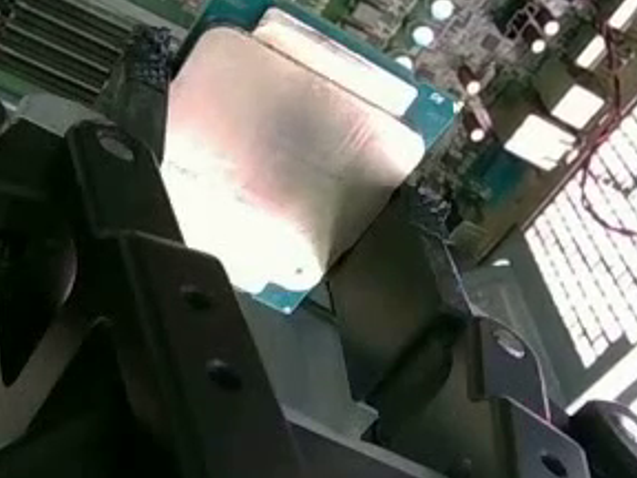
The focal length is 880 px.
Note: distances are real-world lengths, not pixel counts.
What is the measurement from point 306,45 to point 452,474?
6.8cm

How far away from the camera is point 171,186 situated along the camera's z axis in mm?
146

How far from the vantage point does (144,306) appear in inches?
3.17

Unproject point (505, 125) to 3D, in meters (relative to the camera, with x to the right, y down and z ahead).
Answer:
(0.071, -0.044, 0.352)

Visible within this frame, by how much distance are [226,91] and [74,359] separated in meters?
0.061

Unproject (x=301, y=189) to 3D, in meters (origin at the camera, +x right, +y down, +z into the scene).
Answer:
(-0.003, -0.008, 0.149)

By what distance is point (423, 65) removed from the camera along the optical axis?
353mm

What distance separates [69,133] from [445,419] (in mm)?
59

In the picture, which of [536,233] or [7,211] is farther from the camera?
[536,233]

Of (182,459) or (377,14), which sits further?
(377,14)

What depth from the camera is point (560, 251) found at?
338mm

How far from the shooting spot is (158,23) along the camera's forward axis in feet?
1.078

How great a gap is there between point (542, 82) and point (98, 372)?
0.976 feet

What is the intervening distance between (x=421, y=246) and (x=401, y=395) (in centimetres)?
2.4

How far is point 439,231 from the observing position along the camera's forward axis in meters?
0.148

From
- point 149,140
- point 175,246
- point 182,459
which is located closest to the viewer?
point 182,459

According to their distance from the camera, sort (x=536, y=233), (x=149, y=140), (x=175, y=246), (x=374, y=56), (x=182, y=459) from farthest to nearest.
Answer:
(x=536, y=233) → (x=374, y=56) → (x=149, y=140) → (x=175, y=246) → (x=182, y=459)

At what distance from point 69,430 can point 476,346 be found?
0.063 meters

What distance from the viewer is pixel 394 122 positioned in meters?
0.144

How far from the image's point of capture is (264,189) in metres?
0.149

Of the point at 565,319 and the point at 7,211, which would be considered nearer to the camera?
the point at 7,211

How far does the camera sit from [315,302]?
0.350m

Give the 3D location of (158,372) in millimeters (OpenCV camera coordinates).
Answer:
(-14, 11, 74)
